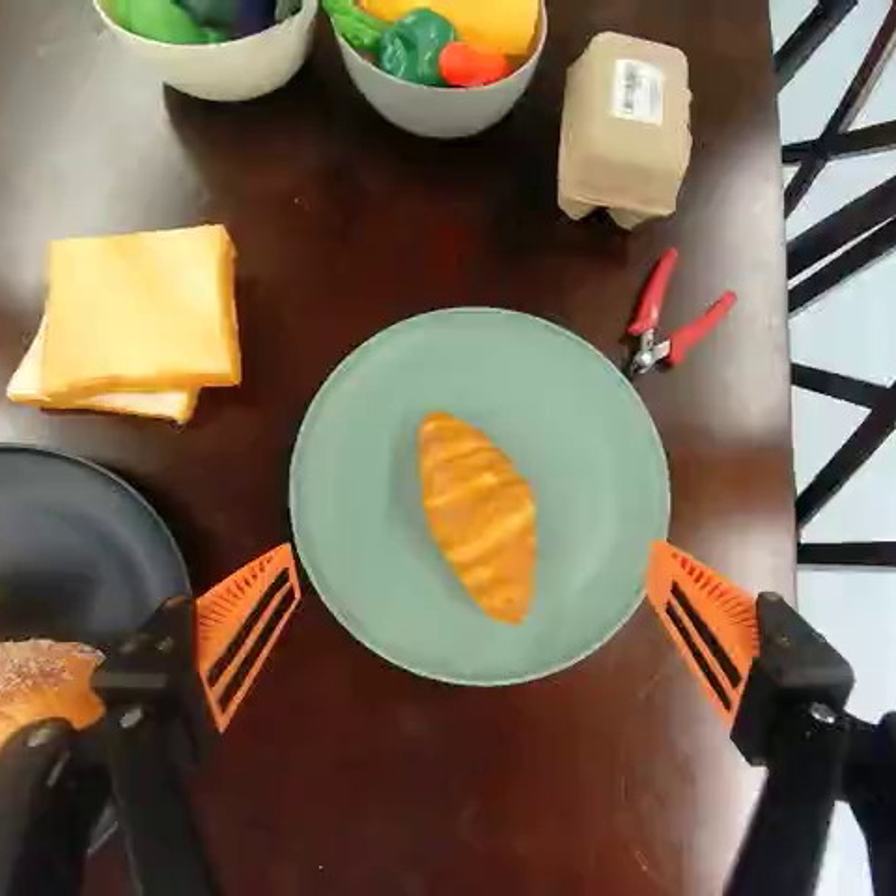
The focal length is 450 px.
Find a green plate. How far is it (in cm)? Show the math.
Location: (359, 450)
Opposite edges: (290, 497), (669, 497)
Apparent size = 669 - 290 = 379 px
Physical size ≈ 25.9 cm
Depth = focal length * physical size / apparent size = 450 * 25.9 / 379 = 30.8 cm
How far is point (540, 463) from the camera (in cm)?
32.4
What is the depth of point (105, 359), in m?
0.277
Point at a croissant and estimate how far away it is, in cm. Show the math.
Location: (476, 516)
Opposite edges: (471, 426), (490, 617)
Apparent size = sqrt((490 - 471)^2 + (617 - 426)^2) = 192 px
Physical size ≈ 12.2 cm
Depth = focal length * physical size / apparent size = 450 * 12.2 / 192 = 28.6 cm
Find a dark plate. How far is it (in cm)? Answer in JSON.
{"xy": [32, 497], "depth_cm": 28.3}
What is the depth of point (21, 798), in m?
0.087
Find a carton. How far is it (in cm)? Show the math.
Location: (624, 126)
Opposite edges: (560, 124), (691, 139)
Apparent size = sqrt((691 - 560)^2 + (139 - 124)^2) = 132 px
Physical size ≈ 10.0 cm
Depth = focal length * physical size / apparent size = 450 * 10.0 / 132 = 34.1 cm
